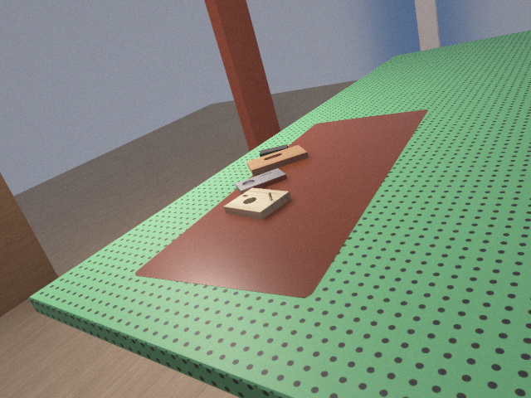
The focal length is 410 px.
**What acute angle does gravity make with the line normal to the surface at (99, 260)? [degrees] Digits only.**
0

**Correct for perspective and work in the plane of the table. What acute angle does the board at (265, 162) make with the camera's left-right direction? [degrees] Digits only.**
12

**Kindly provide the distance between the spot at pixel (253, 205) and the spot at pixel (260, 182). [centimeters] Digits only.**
10.9

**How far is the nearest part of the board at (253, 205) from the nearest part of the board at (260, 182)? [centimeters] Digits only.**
1.4

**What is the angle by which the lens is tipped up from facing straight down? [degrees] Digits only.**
68

